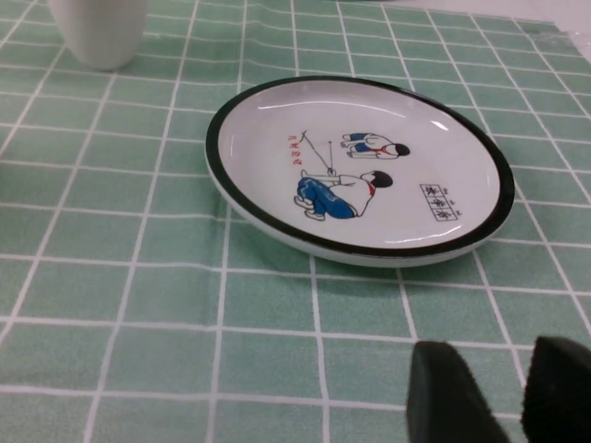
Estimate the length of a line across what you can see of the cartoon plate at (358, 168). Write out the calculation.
Actual size ≈ 18.7 cm
Edges: (206, 140), (512, 204)
Size in the image = √((512 − 206)² + (204 − 140)²) = 313 px
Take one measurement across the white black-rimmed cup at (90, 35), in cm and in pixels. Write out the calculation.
Actual size ≈ 5.8 cm
Edges: (61, 35), (142, 35)
Size in the image = 142 − 61 = 81 px
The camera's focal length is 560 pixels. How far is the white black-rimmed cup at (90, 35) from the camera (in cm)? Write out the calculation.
Distance from the camera = focal length × actual size / size in the image = 560 × 5.8 / 81 = 40.1 cm
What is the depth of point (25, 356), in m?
0.25
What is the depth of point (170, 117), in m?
0.40
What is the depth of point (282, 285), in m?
0.30
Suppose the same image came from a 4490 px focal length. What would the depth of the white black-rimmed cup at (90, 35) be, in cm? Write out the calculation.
Distance from the camera = focal length × actual size / size in the image = 4490 × 5.8 / 81 = 321.5 cm
